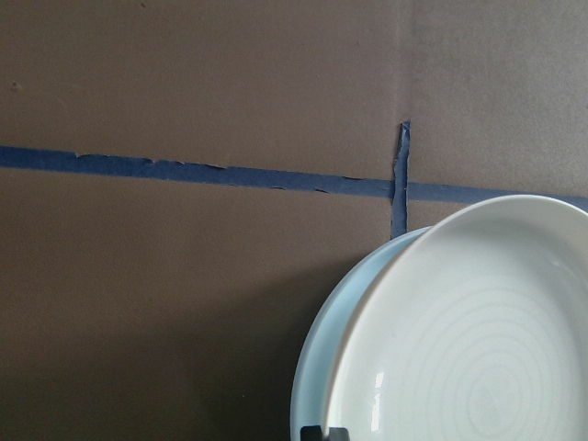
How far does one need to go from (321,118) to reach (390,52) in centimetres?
5.8

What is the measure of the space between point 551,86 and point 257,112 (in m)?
0.190

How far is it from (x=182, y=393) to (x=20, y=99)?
0.155 m

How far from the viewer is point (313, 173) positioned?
0.229 meters

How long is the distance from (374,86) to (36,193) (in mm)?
179

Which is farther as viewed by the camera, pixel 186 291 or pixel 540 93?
pixel 540 93

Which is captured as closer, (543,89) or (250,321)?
(250,321)

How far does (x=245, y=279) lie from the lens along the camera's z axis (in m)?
0.218

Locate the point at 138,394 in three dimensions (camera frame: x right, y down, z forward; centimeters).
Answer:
(-7.3, 7.8, 20.2)

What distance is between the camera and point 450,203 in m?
0.250

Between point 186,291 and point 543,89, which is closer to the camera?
point 186,291

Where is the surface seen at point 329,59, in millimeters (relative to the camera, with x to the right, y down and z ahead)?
(19, -91, 234)

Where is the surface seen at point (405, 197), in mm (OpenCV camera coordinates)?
(63, -17, 242)

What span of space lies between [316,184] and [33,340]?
5.98 inches

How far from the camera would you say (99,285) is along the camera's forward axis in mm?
201

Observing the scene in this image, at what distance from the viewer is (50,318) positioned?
194 mm

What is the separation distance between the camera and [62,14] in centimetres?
20.1

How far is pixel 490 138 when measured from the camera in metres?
0.259

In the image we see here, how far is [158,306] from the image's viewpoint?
20.7 centimetres

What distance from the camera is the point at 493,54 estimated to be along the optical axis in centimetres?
26.2

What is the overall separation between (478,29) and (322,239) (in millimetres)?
160
